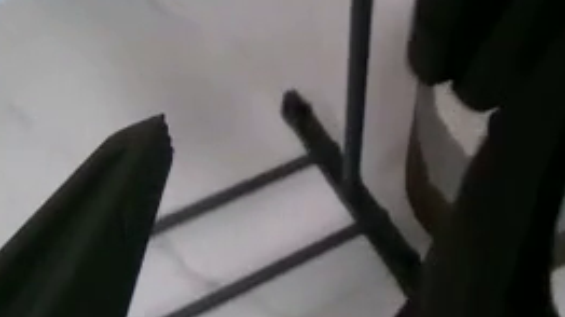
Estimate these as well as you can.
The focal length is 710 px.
Need depth of the point at x=348, y=190 from the camera.
=> 99.8 cm
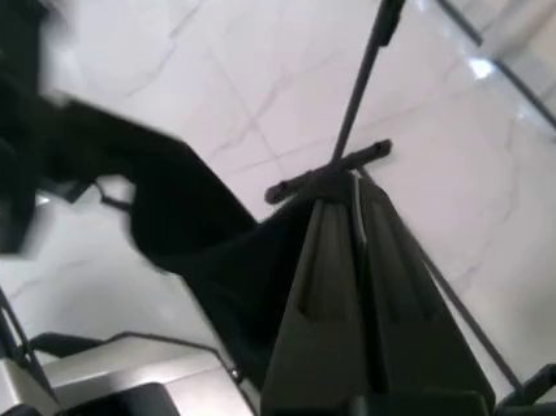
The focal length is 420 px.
Need depth of the point at x=503, y=376 from the camera.
=> 93.3 cm
